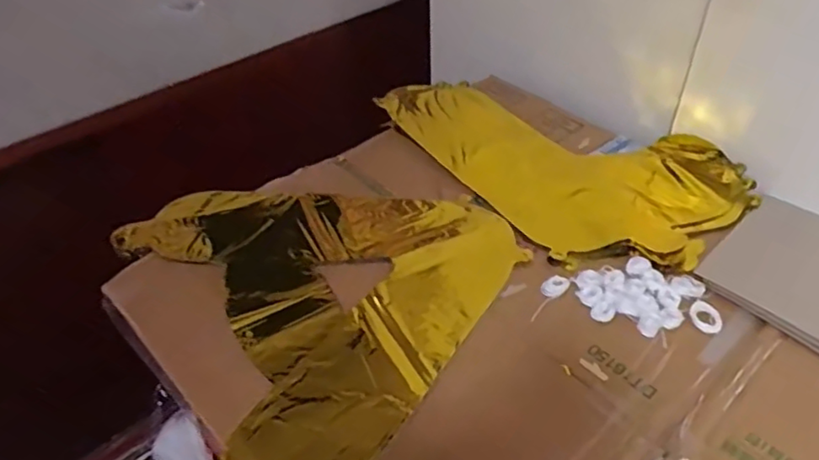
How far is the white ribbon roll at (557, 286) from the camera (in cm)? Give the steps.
Opposite edges: (543, 294), (567, 278)
Actual size ≈ 2.7 cm
Size in pixels = √((567 − 543)² + (294 − 278)²) = 29 px
Focal length ≈ 630 px
Depth = focal length × actual size / size in pixels = 630 × 2.7 / 29 = 58.7 cm
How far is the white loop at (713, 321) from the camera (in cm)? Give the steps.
Opposite edges: (691, 305), (719, 331)
Actual size ≈ 3.4 cm
Size in pixels = √((719 − 691)² + (331 − 305)²) = 38 px
Depth = focal length × actual size / size in pixels = 630 × 3.4 / 38 = 56.4 cm
